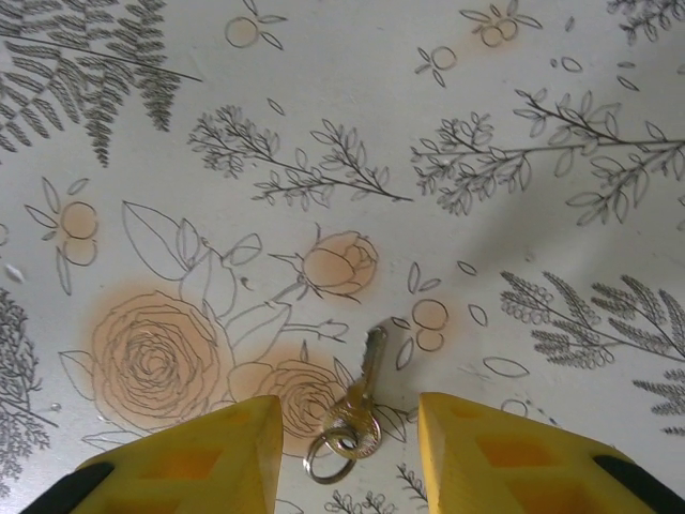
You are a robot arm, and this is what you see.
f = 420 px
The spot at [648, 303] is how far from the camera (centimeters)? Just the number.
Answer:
10.1
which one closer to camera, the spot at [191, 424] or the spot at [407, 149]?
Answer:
spot at [191, 424]
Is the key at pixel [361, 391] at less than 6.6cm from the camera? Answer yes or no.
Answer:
no
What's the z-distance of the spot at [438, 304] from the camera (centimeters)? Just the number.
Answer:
10.6
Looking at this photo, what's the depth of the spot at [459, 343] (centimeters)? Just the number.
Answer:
10.6
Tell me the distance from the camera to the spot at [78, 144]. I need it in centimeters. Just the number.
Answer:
11.3
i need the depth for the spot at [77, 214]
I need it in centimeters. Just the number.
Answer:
11.3
